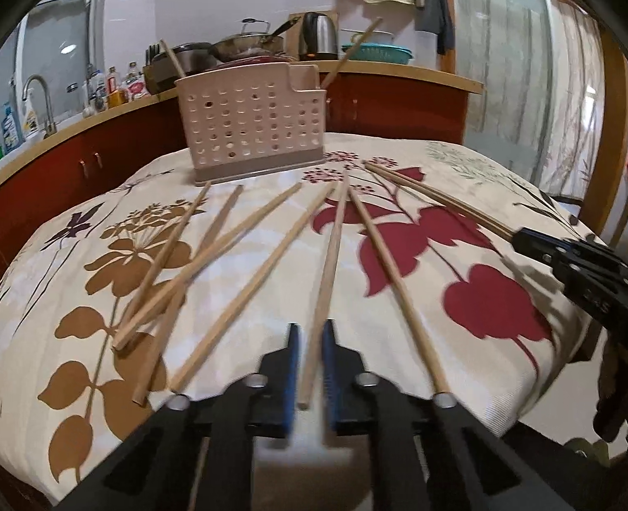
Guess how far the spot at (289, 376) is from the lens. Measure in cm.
8.3 cm
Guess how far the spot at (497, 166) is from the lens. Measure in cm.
40.6 cm
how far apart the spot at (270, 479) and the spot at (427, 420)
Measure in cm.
6.7 cm
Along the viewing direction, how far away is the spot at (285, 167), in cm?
32.2 cm
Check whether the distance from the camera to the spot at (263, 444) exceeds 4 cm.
yes
